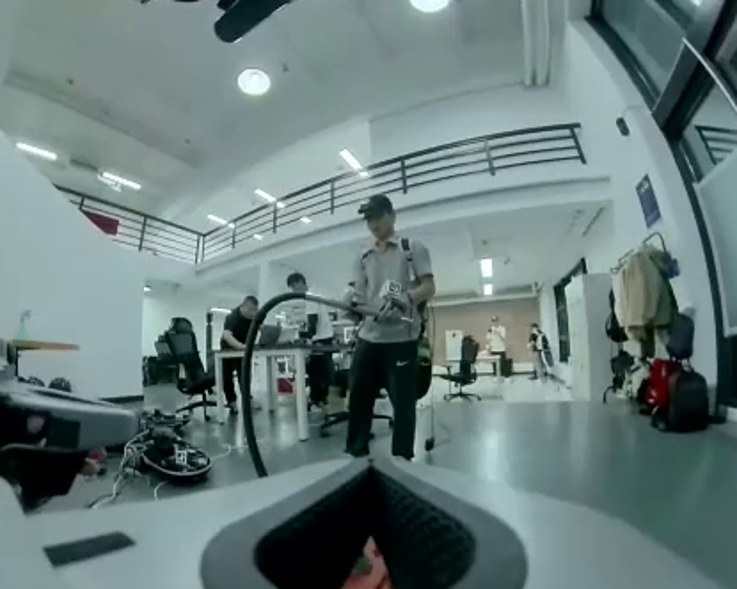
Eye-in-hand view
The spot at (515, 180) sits 311.4 centimetres from the camera.
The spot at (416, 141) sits 424.4 centimetres from the camera.
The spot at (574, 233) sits 400.4 centimetres from the camera.
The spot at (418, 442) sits 180.5 centimetres from the camera.
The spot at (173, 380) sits 544.7 centimetres from the camera.
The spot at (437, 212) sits 361.3 centimetres from the camera.
